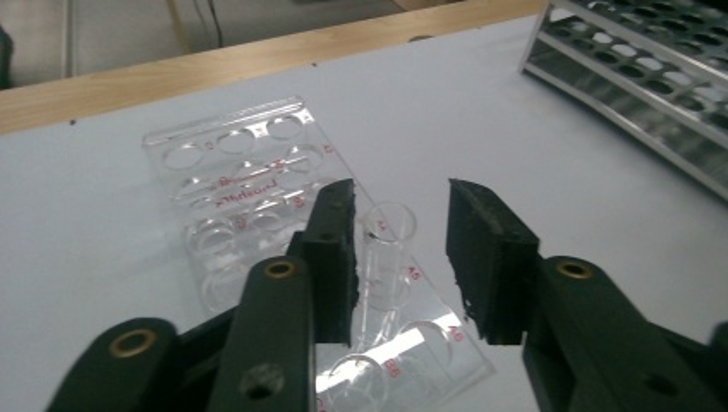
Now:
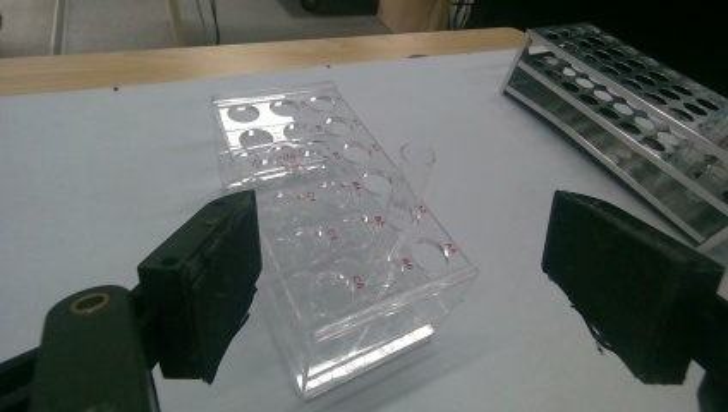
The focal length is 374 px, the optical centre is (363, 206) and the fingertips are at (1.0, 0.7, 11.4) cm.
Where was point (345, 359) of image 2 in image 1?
out of view
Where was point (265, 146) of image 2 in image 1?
[214, 190]
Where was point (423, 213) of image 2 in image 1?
[415, 278]
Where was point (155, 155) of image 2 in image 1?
[112, 198]
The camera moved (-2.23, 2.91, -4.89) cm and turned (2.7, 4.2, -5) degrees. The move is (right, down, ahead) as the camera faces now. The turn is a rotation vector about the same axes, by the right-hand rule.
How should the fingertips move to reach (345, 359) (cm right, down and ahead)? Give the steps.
Same point in image 1: out of view, so can't triangulate
Estimated depth: about 16.7 cm
Right of the camera = (x - centre x) * depth / focal length = (345 - 363) * 16.7 / 374 = -0.8 cm
Down from the camera = (y - centre y) * depth / focal length = (359 - 206) * 16.7 / 374 = 6.8 cm
Offset = (right, down, depth) - fingertips = (-0.8, 6.8, 16.7) - (1.0, 0.7, 11.4) = (-1.8, 6.1, 5.3) cm
Between the fingers? no
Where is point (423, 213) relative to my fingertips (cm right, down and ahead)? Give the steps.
Same point in image 1: (415, 278)
Lens distortion: small
Corrected for the turn = (415, 278) rotated by (-2.7, -4.2, 5) degrees = (380, 299)
Shift in y = 299 - 213 = 86 px
Pixels from centre = 299 - 206 = 93 px
Depth = (focal length * move down - pixels from centre * move ahead) / shift = (374 * 2.91 - 93 * (-4.89)) / 86 = (1088.34 - (-454.77)) / 86 = 1543.11 / 86 = 17.9 cm
Right of the camera = (x - centre x) * depth / focal length = (423 - 363) * 17.9 / 374 = 2.9 cm
Down from the camera = (y - centre y) * depth / focal length = (213 - 206) * 17.9 / 374 = 0.3 cm
Offset = (right, down, depth) - fingertips = (2.9, 0.3, 17.9) - (1.0, 0.7, 11.4) = (1.9, -0.4, 6.5) cm
Between the fingers? no
